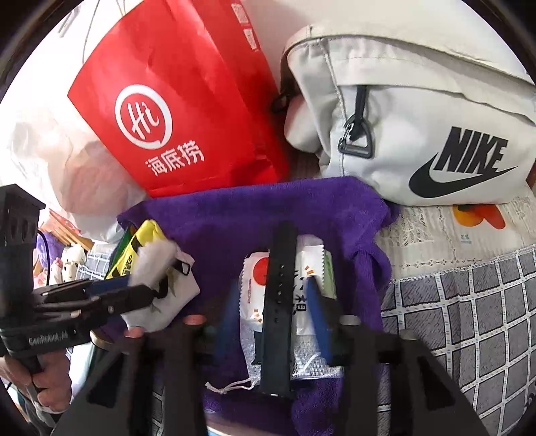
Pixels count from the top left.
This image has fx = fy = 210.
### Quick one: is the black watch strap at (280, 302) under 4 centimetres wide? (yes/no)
Yes.

